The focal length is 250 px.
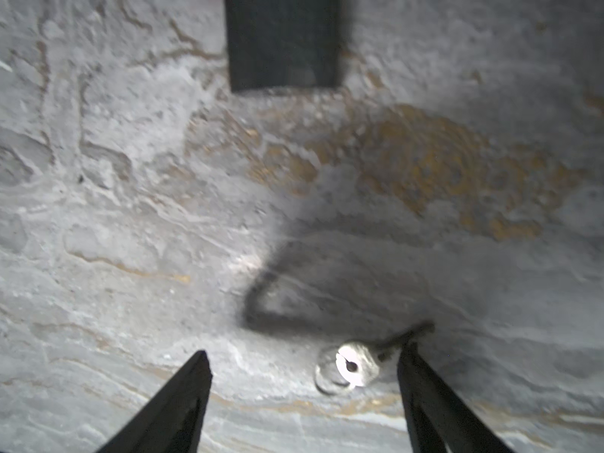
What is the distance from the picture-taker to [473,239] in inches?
3.11

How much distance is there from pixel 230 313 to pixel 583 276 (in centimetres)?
12.2

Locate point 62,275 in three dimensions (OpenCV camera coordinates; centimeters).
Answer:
(-12.1, 2.3, 13.0)

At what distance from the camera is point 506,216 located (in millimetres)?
75

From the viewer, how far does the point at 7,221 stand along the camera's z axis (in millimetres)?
129

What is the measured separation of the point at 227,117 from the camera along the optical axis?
0.286 feet

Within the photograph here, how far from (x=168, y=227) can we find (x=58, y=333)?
10.6 cm

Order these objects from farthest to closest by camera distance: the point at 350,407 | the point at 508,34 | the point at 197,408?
the point at 350,407, the point at 197,408, the point at 508,34

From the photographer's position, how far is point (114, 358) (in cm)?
13.9

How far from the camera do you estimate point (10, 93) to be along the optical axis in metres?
0.106

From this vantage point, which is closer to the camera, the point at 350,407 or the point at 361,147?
the point at 361,147

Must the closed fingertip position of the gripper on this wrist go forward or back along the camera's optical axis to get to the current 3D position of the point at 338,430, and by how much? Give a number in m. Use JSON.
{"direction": "forward", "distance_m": 0.019}

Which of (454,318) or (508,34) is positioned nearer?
(508,34)

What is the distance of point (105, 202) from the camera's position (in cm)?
11.1

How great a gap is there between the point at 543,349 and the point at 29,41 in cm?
21.3

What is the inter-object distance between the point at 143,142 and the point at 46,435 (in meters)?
0.221

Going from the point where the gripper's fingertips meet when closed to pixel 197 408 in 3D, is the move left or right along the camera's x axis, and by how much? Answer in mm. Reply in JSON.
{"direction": "left", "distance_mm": 34}

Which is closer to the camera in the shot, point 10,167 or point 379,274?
point 379,274

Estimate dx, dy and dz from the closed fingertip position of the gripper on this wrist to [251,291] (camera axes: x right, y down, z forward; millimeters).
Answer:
(-20, -23, 9)

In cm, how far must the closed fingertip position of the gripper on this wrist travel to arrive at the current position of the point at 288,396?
3.2

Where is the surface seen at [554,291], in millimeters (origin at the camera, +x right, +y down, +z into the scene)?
(78, 19, 78)

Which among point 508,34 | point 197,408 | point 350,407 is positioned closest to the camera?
point 508,34

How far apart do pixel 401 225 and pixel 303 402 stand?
87 mm

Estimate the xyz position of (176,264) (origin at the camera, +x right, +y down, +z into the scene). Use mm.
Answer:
(-54, 15, 111)

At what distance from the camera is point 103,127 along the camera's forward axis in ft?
0.328

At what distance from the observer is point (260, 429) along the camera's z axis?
5.00 inches

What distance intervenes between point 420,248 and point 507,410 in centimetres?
6.6
